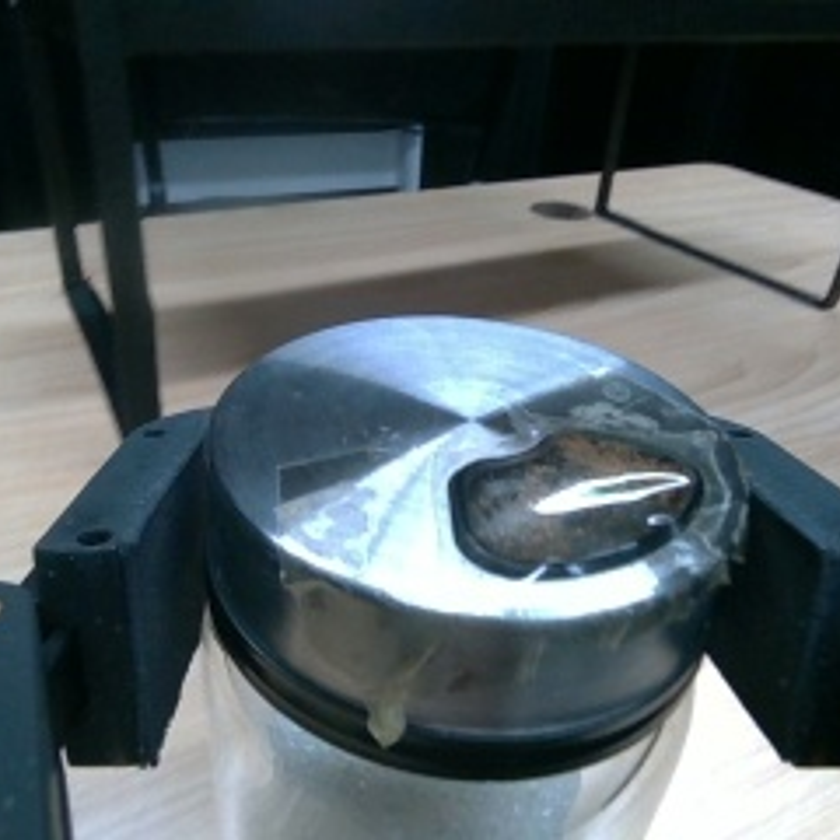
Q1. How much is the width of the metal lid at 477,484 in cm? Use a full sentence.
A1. The width of the metal lid at 477,484 is 4.9 centimeters.

